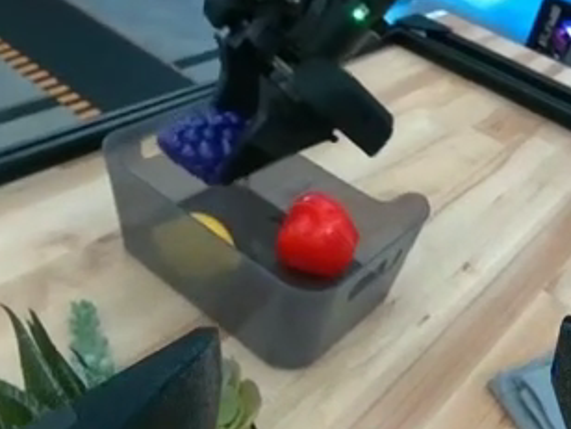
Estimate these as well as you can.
1. Need depth of the point at (469,299) from the camera. Measure in m.
0.453 meters
2. How much is the distance from the point at (286,62) to the point at (143,288) (m)?
0.181 meters
3. Order the point at (286,62) and the point at (158,60) by distance to the camera: which is closest?
the point at (286,62)
4. Where along the depth axis is the point at (266,60), counting from the camera (m)?
0.419 meters
5. Depth to the point at (386,418), please. Measure in m.
0.362 meters
6. Range to the point at (143,288) (m)?
0.421 meters
